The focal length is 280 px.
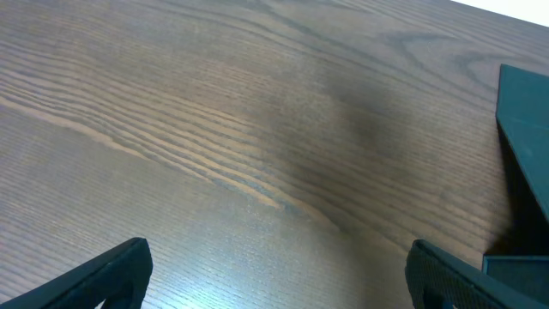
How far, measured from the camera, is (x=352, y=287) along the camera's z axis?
26.3 cm

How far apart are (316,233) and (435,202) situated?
0.13 metres

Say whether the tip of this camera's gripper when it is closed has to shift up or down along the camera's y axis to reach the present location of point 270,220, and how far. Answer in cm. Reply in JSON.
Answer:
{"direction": "down", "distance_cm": 3.2}

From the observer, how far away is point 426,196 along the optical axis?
0.962 feet

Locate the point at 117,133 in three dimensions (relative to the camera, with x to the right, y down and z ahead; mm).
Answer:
(-177, -24, 309)

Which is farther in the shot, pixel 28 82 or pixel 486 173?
pixel 28 82

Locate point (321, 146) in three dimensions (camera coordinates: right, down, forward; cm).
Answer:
(4.9, -0.9, 30.9)

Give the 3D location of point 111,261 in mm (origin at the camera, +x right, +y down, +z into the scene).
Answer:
(-44, 29, 74)

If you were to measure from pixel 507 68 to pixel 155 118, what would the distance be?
43.7 cm

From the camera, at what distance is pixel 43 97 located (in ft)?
1.05

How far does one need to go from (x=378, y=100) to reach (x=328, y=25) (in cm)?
12.4

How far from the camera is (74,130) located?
309 mm

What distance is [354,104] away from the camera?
0.33 metres

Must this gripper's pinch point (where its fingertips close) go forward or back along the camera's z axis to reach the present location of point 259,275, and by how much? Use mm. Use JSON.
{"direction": "forward", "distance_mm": 169}

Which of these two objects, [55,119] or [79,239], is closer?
[79,239]

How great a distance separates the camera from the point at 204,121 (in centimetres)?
31.6

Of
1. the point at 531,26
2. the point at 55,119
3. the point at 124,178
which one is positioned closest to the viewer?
the point at 124,178

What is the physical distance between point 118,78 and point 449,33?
42.6 cm

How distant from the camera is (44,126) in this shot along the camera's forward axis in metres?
0.31

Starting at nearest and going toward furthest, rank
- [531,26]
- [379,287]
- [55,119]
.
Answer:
[379,287] → [55,119] → [531,26]

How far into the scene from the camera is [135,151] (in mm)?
302

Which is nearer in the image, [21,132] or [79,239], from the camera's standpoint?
[79,239]

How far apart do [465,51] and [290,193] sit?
0.30 metres

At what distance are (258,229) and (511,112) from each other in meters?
0.33

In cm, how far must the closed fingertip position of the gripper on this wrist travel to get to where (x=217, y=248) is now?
19.4

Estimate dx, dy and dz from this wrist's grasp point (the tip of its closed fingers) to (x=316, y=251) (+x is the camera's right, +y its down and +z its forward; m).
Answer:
(0.040, 0.060, 0.178)

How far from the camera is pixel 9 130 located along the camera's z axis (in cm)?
30.7
